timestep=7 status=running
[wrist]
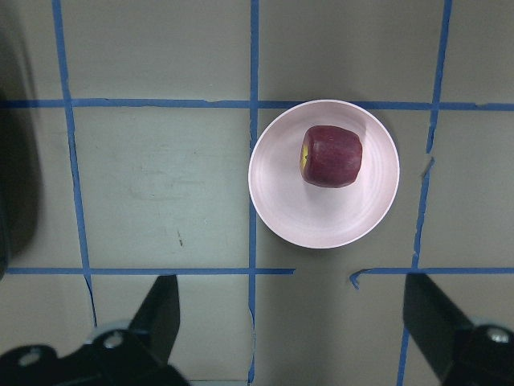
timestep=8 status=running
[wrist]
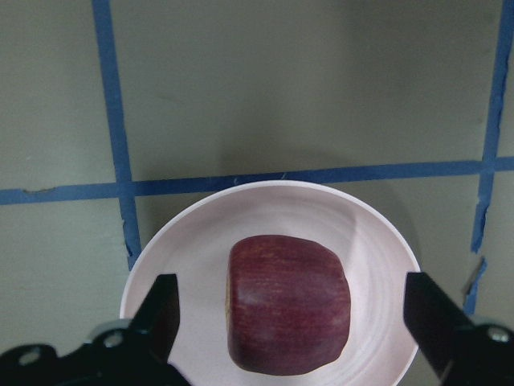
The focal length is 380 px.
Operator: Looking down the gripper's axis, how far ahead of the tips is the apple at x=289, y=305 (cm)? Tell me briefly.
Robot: Estimated 2.0 centimetres.
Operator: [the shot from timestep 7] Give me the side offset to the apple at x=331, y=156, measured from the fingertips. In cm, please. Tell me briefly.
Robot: About 5.9 centimetres to the right.
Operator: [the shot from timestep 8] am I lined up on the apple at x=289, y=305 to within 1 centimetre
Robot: No.
